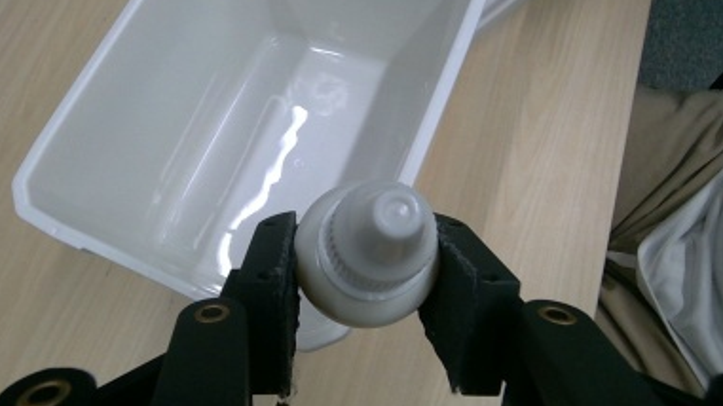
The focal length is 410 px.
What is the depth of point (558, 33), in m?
0.344
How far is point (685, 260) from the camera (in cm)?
34.6
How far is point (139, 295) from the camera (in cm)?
30.9
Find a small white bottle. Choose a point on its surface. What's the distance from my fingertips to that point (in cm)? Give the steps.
Where the fingertips would meet: at (357, 245), depth ≈ 11.4 cm
Small white bottle: at (369, 255), depth ≈ 7.9 cm
Ahead = object depth - fingertip depth = 7.9 - 11.4 = -3.5 cm
Right of the fingertips ≈ -0.1 cm
Down from the fingertips ≈ 0.0 cm
Straight-line distance = sqrt(ahead^2 + right^2 + down^2) = sqrt((-3.5)^2 + (-0.1)^2 + 0.0^2) = 3.5 cm
